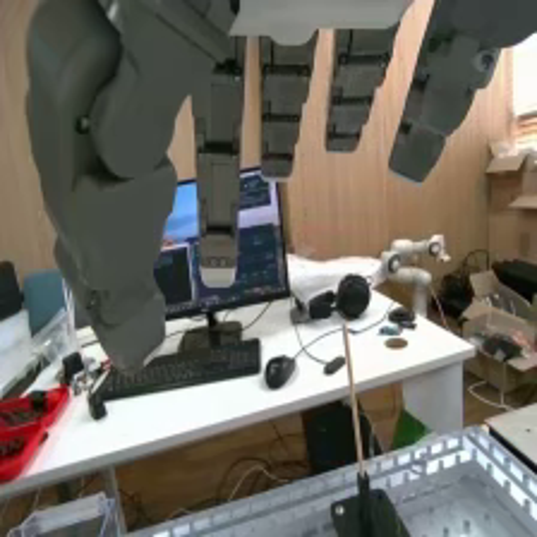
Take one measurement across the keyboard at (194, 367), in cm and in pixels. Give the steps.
Physical size ≈ 43.1 cm
Edge pixels: (100, 384), (260, 356)
Size in pixels = √((260 - 100)² + (384 - 356)²) = 162 px
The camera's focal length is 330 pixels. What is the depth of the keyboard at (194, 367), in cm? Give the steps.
Distance from the camera = focal length · physical size / size in pixels = 330 · 43.1 / 162 = 87.8 cm
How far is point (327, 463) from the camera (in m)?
0.949
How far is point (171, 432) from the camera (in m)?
0.674
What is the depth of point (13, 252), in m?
2.417
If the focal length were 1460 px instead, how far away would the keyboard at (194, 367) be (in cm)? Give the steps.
Distance from the camera = focal length · physical size / size in pixels = 1460 · 43.1 / 162 = 388.4 cm
